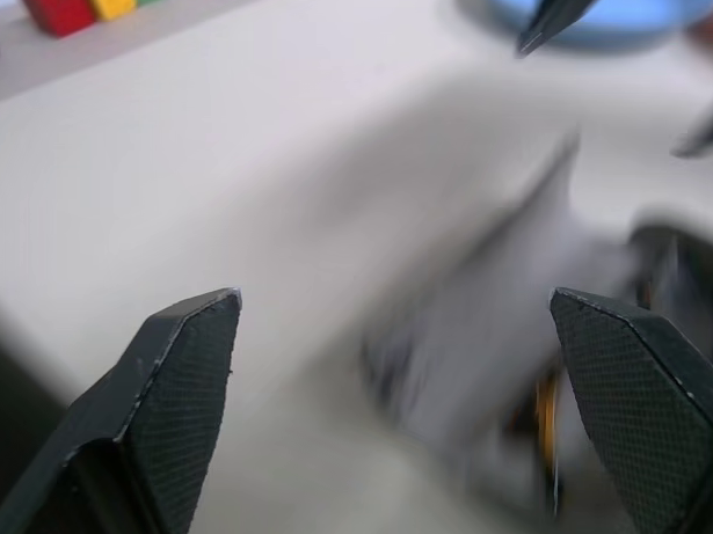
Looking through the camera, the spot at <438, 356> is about 18 centimetres away.
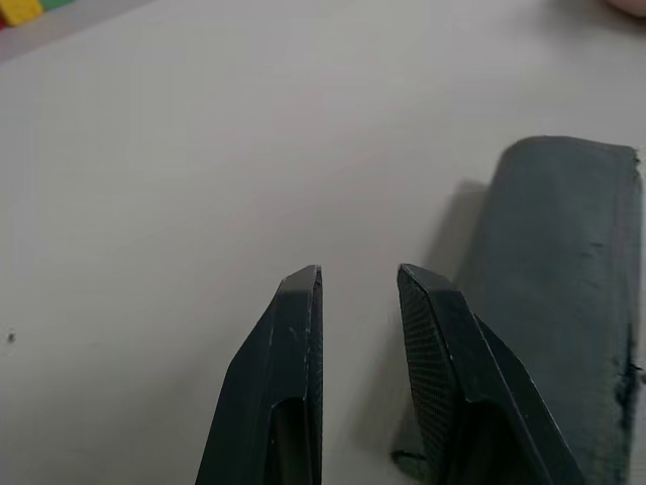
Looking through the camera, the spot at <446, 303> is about 7 centimetres away.
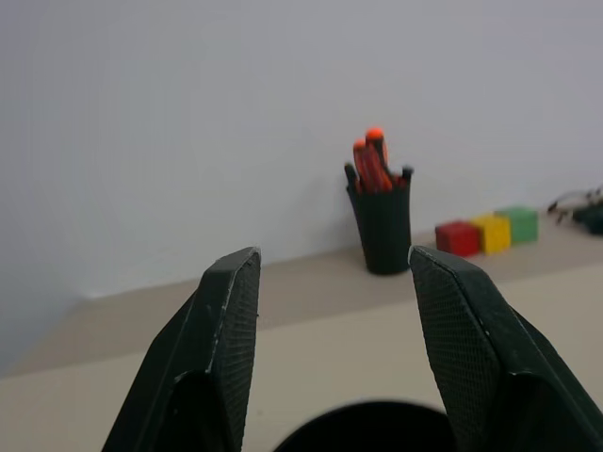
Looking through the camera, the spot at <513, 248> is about 50 centimetres away.
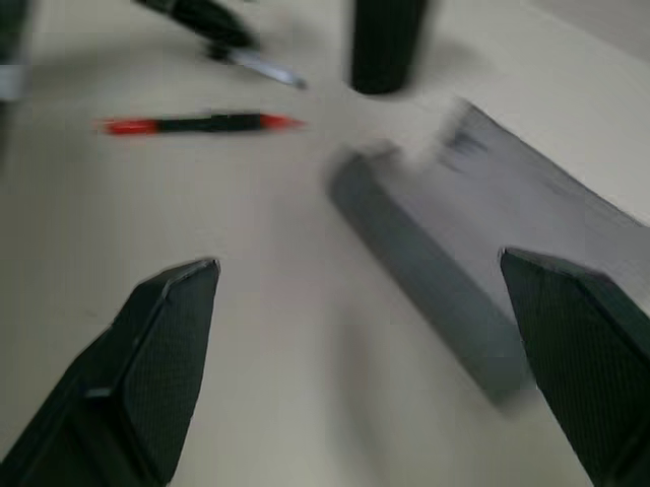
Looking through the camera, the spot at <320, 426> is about 16 centimetres away.
